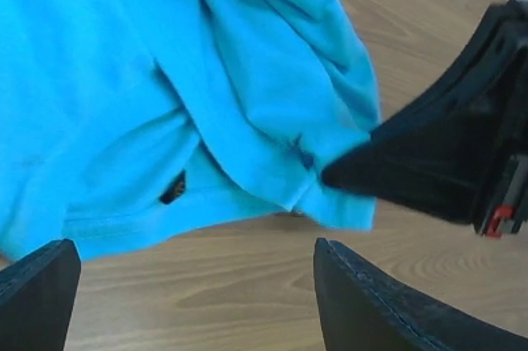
- Determine if the end effector, advanced 71 millimeters along its pointing direction, would still be short of the t-shirt at pixel 51,37. Reply YES or NO.
- YES.
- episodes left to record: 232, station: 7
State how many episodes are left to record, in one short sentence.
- There are 232 episodes left to record.
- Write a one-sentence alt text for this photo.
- A black gripper reaches in from the right to the edge of a bright blue piece of fabric on a wooden surface.
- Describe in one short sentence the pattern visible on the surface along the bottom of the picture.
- The surface has a brown wood grain pattern with streaky lines.
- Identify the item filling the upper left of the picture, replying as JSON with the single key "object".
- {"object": "bright blue fabric garment"}
- Is the t-shirt at pixel 51,37 on the gripper's right or left side?
- Left.
